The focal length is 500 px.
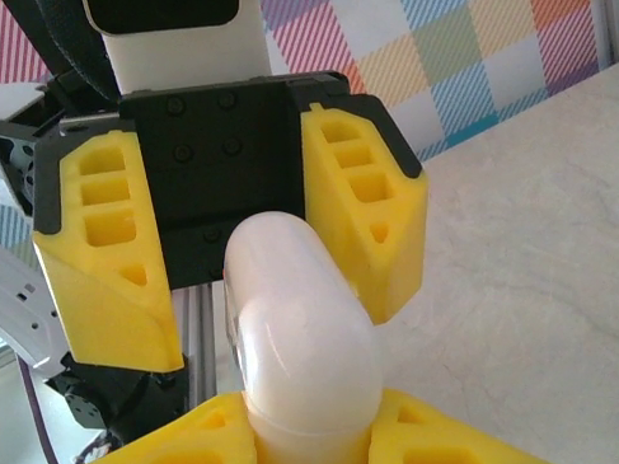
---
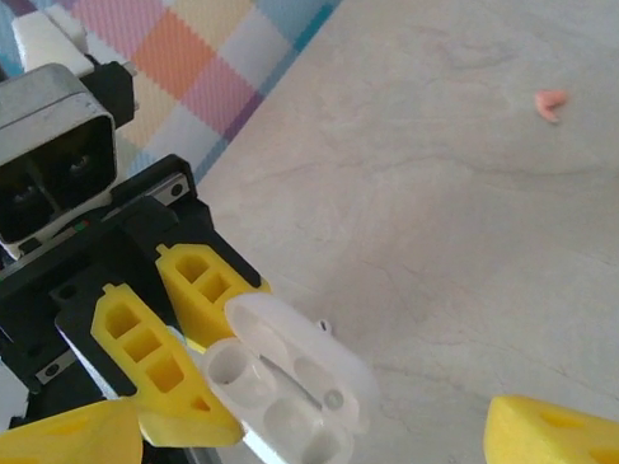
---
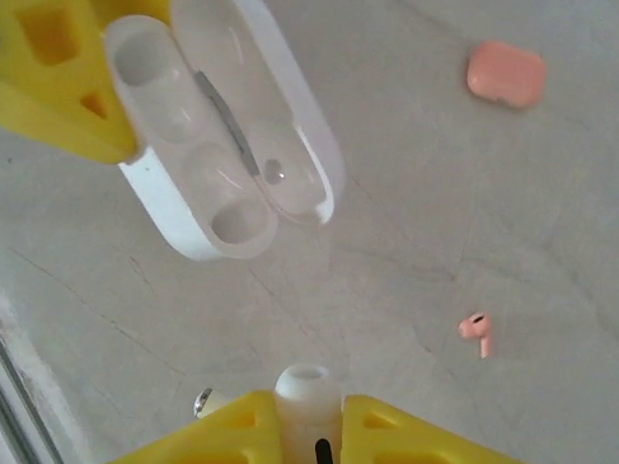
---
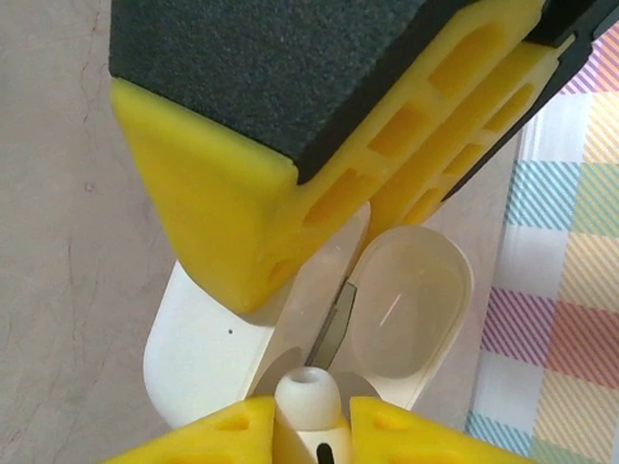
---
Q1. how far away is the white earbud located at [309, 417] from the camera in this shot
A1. 8 cm

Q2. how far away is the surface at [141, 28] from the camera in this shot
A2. 7 cm

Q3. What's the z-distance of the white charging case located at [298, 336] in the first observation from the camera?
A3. 7 cm

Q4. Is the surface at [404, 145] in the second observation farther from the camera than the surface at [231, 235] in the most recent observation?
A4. Yes

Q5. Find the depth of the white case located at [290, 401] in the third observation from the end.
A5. 16 cm

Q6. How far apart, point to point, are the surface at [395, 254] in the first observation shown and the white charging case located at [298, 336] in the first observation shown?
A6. 5 cm

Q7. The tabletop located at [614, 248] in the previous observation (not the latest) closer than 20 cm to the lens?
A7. No

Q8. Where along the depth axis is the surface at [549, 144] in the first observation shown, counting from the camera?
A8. 63 cm

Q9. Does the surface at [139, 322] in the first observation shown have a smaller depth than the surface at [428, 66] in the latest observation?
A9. No

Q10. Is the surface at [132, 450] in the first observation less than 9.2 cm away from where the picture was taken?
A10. Yes

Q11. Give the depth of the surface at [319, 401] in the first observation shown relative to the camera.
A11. 7 cm

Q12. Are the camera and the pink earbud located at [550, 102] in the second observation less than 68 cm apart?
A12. Yes

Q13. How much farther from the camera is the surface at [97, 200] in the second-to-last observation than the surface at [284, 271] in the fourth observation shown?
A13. 25 cm

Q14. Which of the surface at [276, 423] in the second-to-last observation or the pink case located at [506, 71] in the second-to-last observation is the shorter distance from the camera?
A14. The surface at [276, 423] in the second-to-last observation

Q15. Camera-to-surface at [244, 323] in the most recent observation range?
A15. 9 cm

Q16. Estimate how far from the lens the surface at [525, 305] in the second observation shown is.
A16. 36 cm

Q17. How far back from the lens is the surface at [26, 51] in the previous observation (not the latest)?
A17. 9 cm

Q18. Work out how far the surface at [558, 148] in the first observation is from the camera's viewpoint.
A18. 62 cm

